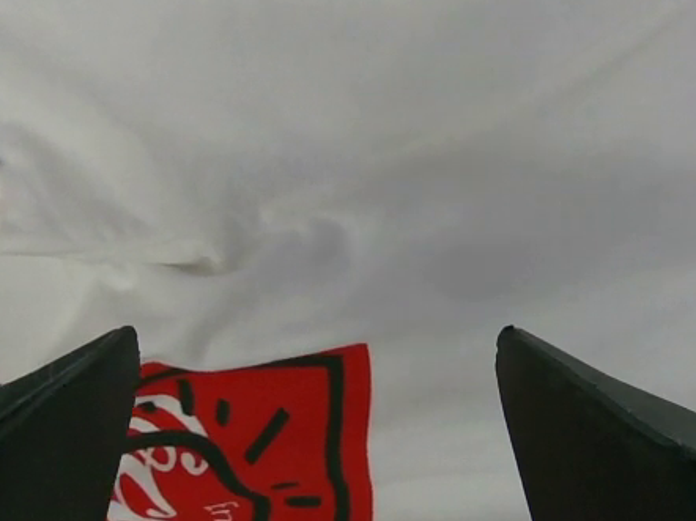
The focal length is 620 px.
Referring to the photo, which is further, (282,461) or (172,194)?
(282,461)

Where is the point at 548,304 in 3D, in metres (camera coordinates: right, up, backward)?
(0.069, -0.015, -0.217)

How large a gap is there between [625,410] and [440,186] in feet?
0.42

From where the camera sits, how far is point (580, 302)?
0.21 m

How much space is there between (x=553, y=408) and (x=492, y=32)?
12.7 cm

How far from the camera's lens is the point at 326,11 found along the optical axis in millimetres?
201

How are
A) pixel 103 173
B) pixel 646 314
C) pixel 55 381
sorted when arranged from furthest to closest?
1. pixel 103 173
2. pixel 646 314
3. pixel 55 381

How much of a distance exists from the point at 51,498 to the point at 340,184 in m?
0.14

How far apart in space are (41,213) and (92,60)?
0.07m

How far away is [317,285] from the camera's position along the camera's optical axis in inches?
9.06

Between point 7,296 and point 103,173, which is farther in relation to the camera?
point 7,296

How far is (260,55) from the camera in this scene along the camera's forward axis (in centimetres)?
20.8

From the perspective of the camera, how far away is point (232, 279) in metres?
0.23

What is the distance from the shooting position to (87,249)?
0.796ft

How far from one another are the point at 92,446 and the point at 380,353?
0.13 metres

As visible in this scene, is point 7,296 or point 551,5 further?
point 7,296

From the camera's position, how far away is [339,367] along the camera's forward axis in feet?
0.78

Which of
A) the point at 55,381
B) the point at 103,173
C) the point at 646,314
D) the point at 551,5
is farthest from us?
the point at 103,173

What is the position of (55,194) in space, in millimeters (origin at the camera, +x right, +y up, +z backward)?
(-115, 26, -238)

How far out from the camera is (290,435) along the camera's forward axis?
0.826ft

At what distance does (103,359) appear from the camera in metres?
0.12

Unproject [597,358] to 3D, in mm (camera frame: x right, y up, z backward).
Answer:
(87, -34, -220)

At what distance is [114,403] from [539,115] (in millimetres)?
151
